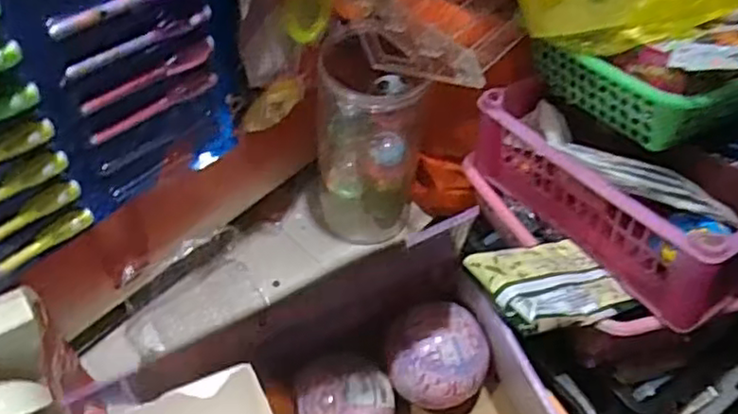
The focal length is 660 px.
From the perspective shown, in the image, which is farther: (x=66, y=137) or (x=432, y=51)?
(x=432, y=51)

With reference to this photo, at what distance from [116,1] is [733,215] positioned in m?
0.540

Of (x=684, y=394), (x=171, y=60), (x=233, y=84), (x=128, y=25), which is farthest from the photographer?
(x=684, y=394)

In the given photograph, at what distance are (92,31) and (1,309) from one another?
26.3 cm

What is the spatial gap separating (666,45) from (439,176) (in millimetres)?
349

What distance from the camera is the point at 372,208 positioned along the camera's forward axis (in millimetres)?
855

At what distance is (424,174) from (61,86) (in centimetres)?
47.0

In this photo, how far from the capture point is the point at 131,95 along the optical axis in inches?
22.65

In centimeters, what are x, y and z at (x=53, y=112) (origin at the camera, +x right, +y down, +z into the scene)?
(-24.9, -7.5, 51.9)

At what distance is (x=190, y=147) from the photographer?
0.676 m

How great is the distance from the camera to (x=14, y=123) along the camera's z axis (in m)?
0.499

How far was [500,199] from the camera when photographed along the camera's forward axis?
0.726 metres

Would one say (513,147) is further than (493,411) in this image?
Yes

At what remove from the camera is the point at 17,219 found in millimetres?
563

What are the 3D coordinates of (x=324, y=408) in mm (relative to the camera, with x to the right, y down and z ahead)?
(-38, 173, 563)

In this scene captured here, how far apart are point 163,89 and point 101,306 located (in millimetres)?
259

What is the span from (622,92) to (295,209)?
0.464 metres

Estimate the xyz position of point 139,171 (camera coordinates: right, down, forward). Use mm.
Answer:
(-224, -35, 644)

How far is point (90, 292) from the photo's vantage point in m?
0.681

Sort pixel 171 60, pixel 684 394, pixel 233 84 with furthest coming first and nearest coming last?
pixel 684 394 → pixel 233 84 → pixel 171 60

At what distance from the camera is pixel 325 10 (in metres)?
0.684

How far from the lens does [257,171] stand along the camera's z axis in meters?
0.799

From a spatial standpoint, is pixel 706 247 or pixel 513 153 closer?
pixel 706 247
